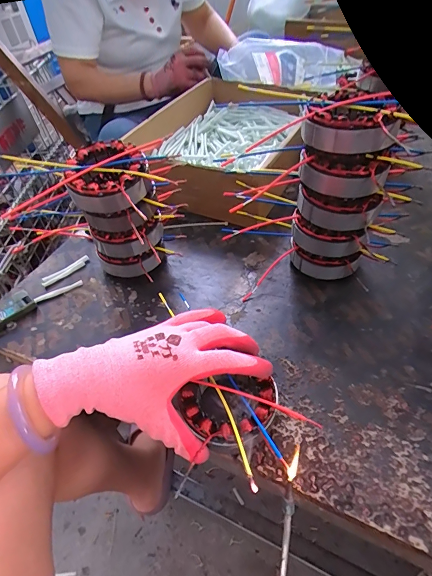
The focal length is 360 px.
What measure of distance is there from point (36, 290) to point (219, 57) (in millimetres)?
527

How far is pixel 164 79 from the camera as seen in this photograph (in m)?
0.81

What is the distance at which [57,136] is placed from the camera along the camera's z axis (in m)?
1.17

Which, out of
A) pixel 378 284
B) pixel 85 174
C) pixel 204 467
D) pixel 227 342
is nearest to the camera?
pixel 227 342

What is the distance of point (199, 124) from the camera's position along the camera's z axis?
0.67 m

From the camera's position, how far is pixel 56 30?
0.79 meters

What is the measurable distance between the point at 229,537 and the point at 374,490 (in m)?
0.57

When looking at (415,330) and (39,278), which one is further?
(39,278)

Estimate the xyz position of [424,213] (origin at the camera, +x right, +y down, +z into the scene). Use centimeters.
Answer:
(30.9, -11.0, 53.1)

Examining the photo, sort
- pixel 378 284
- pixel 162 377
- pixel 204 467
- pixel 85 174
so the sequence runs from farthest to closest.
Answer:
pixel 204 467, pixel 378 284, pixel 85 174, pixel 162 377

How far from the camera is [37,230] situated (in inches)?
40.13

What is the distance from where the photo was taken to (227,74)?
2.278 ft

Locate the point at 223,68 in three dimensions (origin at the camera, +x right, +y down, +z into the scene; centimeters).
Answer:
(1.3, -41.6, 67.9)

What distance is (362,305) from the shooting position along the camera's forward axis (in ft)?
1.37

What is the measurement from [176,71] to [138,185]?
51.6cm

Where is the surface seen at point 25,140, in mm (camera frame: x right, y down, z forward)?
(-576, -448, 1088)

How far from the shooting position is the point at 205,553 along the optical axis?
72.6 centimetres

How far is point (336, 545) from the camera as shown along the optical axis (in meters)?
0.71

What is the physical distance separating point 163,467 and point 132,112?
0.81m

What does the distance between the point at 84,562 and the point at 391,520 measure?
726 millimetres

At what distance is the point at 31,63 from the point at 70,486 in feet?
3.75

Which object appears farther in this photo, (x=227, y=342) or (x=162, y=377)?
(x=227, y=342)
